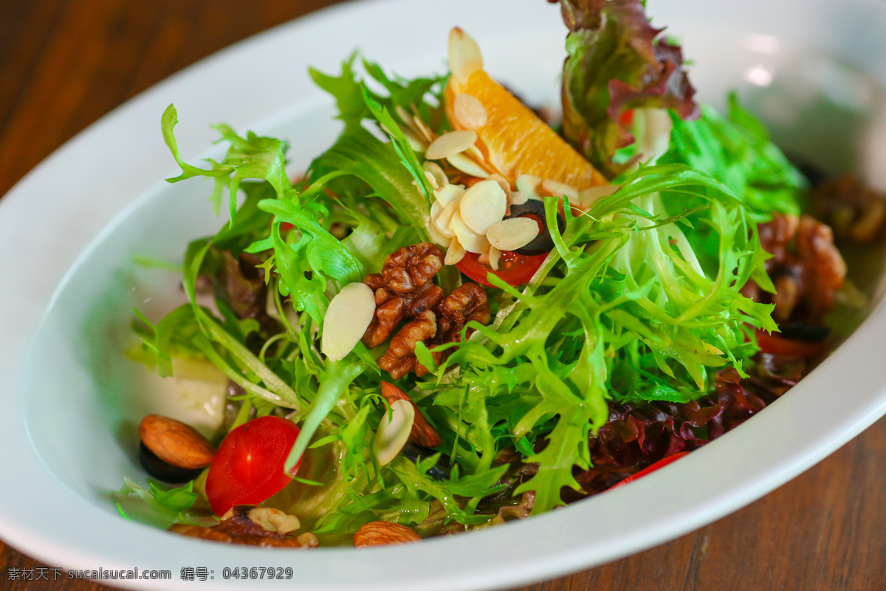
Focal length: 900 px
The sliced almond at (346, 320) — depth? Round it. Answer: around 22cm
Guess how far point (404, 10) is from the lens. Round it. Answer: around 32cm
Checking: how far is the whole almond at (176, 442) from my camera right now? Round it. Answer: around 24cm
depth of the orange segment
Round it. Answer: around 25cm
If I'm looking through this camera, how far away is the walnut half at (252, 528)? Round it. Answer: around 22cm
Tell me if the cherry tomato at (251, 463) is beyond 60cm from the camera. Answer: no
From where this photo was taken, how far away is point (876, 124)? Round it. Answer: around 30cm
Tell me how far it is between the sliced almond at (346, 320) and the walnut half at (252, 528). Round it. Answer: around 6cm
